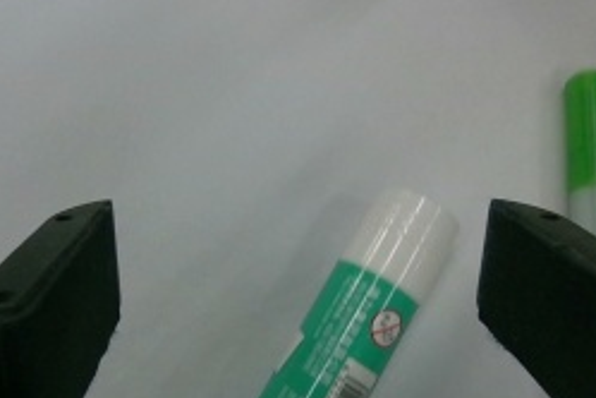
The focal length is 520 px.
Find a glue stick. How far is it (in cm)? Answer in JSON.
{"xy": [343, 344], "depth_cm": 13.4}
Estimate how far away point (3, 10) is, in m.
0.189
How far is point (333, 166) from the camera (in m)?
0.171
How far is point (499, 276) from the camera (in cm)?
9.5
